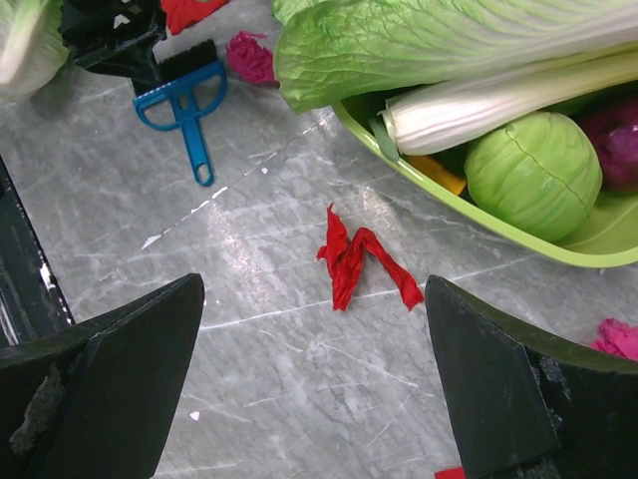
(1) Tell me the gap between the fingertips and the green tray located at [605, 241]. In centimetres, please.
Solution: 25.6
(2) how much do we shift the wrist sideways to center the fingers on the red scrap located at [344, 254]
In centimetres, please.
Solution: right 2.0
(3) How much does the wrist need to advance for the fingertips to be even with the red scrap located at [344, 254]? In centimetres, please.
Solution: 12.9
